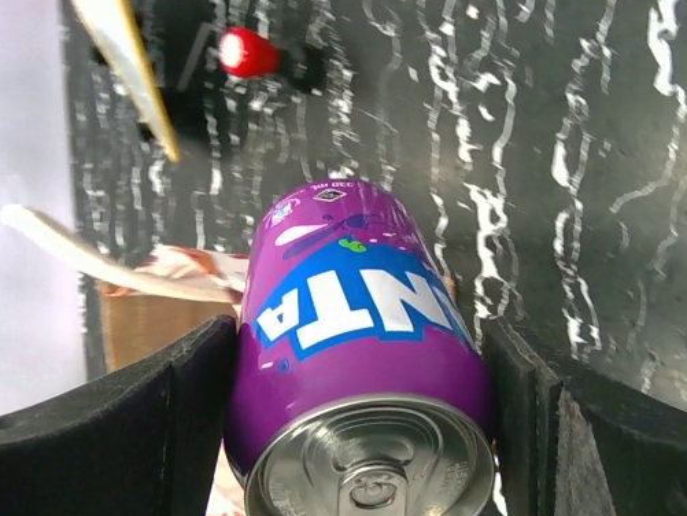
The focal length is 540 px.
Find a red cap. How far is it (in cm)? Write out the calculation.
Pixel: (248, 54)
Endpoints: (218, 52), (279, 52)
Apparent size = 279 - 218 = 61 px
Real size: about 4.5 cm
Distance from the camera = focal length * real size / apparent size = 540 * 4.5 / 61 = 39.8 cm
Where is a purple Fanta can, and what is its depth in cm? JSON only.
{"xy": [358, 423], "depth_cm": 10.8}
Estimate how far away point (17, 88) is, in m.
0.75
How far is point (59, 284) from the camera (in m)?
0.82
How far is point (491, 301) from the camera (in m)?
0.36
